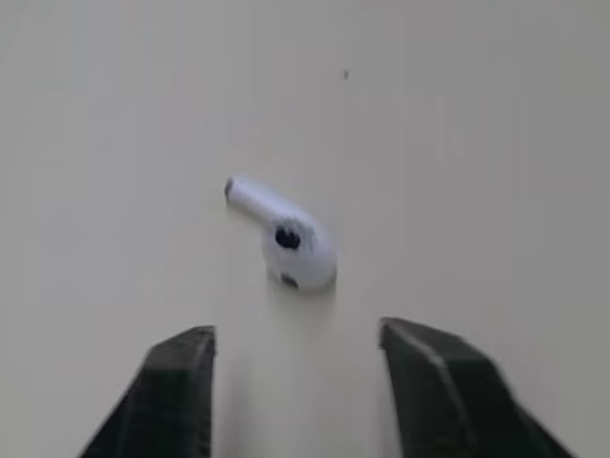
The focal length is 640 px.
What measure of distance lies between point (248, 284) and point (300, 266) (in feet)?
0.038

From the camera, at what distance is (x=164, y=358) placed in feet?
0.263

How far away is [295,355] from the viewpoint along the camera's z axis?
0.406ft

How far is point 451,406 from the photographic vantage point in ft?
0.233

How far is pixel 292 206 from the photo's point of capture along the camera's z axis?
13.8cm

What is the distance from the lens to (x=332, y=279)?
0.435 ft

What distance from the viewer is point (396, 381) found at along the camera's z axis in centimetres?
9.3

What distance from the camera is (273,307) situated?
0.129m

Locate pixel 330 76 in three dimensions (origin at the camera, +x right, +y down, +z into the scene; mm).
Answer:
(6, -35, 153)

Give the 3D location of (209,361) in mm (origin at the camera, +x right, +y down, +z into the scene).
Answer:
(-14, 19, 88)

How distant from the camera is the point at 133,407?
0.232ft

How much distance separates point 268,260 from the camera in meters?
0.131

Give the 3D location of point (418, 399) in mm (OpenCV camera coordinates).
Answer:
(15, 22, 82)
